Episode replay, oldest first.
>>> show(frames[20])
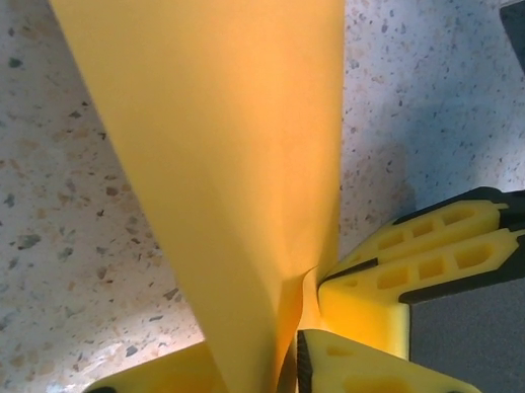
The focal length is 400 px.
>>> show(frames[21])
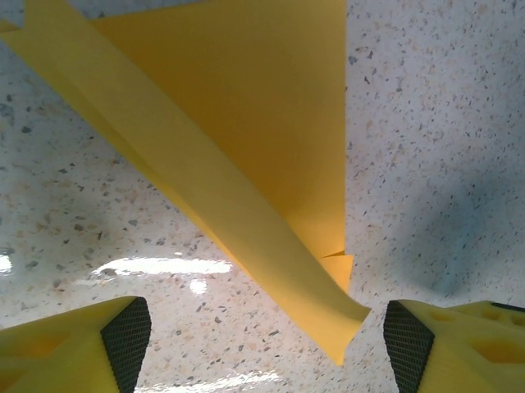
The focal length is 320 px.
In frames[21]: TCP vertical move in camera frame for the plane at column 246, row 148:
Up.
